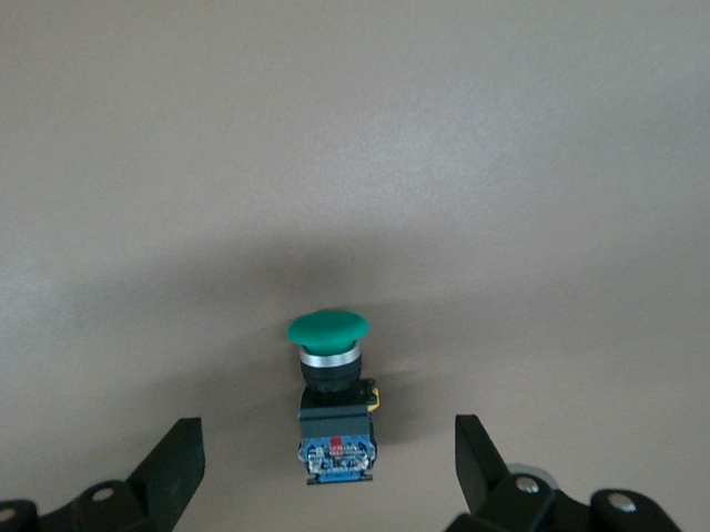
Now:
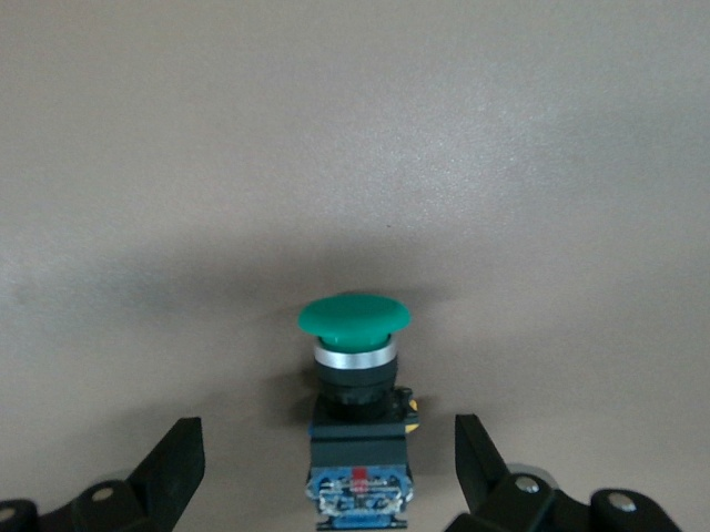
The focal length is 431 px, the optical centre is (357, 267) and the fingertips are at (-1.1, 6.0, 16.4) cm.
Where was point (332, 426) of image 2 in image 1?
[314, 408]
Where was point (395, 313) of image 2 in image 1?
[357, 325]
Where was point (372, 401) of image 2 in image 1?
[342, 390]
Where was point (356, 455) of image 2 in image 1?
[333, 429]
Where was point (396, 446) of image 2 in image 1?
[362, 421]
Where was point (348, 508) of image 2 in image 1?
[329, 467]
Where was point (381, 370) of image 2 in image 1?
[348, 367]
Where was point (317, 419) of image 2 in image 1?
[304, 404]
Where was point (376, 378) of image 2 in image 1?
[345, 373]
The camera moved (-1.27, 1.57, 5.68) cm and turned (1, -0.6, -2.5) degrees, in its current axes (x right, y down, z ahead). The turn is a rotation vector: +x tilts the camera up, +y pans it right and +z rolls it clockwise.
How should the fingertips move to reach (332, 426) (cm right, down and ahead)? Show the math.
Match in image 1: (314, 408)
Lens distortion: small
Without the rotation = (314, 408) rotated by (-1, 0.6, 2.5) degrees = (312, 414)
Shift in x = 312 - 332 = -20 px
Pixels from centre = 312 - 357 = -45 px
Depth = (focal length * move right - pixels from centre * move ahead) / shift = (431 * (-1.27) - (-45) * 5.68) / (-20) = (-547.37 - (-255.6)) / (-20) = -291.77 / (-20) = 14.6 cm
Right of the camera = (x - centre x) * depth / focal length = (332 - 357) * 14.6 / 431 = -0.8 cm
Down from the camera = (y - centre y) * depth / focal length = (426 - 267) * 14.6 / 431 = 5.4 cm
From the fingertips = (right, down, depth) - fingertips = (-0.8, 5.4, 14.6) - (-1.1, 6.0, 16.4) = (0.3, -0.6, -1.8) cm
Between the fingers? yes
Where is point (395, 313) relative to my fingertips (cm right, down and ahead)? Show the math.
Match in image 1: (357, 325)
Lens distortion: small
Without the rotation = (357, 325) rotated by (-1, 0.6, 2.5) degrees = (359, 333)
Shift in x = 359 - 395 = -36 px
Pixels from centre = 359 - 357 = 2 px
Depth = (focal length * move right - pixels from centre * move ahead) / shift = (431 * (-1.27) - 2 * 5.68) / (-36) = (-547.37 - 11.36) / (-36) = -558.73 / (-36) = 15.5 cm
Right of the camera = (x - centre x) * depth / focal length = (395 - 357) * 15.5 / 431 = 1.4 cm
Down from the camera = (y - centre y) * depth / focal length = (313 - 267) * 15.5 / 431 = 1.7 cm
From the fingertips = (right, down, depth) - fingertips = (1.4, 1.7, 15.5) - (-1.1, 6.0, 16.4) = (2.5, -4.3, -0.9) cm
Between the fingers? no
